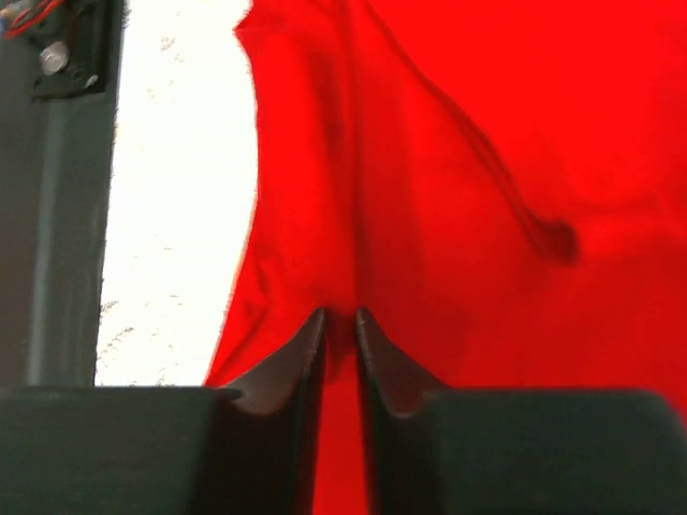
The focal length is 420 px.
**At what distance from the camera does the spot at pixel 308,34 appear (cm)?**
The depth is 19.1cm.

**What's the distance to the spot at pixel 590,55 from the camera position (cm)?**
15.4cm or so.

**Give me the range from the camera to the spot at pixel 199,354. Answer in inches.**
Around 8.8in.

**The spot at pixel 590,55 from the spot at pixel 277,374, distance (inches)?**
It comes to 6.3in.

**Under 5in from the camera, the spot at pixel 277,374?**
yes

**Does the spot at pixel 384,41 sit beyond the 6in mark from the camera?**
yes

